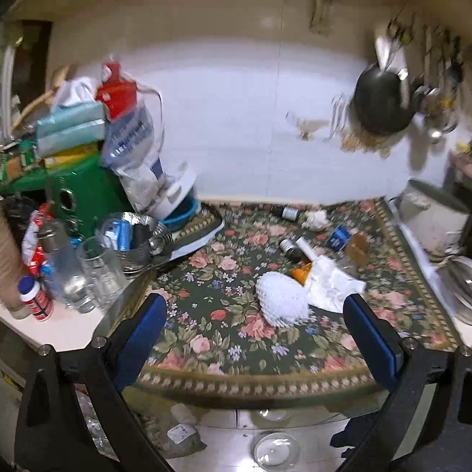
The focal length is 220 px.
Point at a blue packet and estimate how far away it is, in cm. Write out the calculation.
Pixel: (337, 236)
Endpoints: (331, 249), (346, 228)
Size in pixels = √((346 − 331)² + (249 − 228)²) = 26 px
Real size ≈ 6.6 cm
Distance = focal length × real size / size in pixels = 220 × 6.6 / 26 = 55.8 cm
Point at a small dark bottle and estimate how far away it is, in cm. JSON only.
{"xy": [290, 249], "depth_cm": 52.3}
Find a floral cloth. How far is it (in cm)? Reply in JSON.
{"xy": [239, 341], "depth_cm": 33.7}
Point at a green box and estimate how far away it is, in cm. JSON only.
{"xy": [83, 189], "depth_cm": 34.9}
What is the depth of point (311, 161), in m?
0.633
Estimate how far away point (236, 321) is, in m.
0.371
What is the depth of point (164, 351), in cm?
30.3
